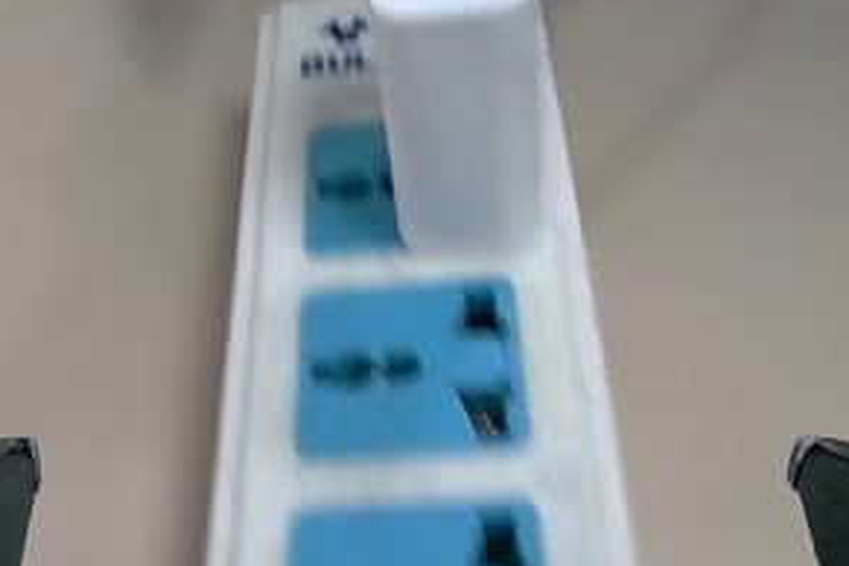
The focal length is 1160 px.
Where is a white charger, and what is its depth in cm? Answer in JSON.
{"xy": [459, 39], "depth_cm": 15.8}
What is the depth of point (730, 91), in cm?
26.8
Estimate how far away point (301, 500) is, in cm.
15.9
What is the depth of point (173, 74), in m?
0.295
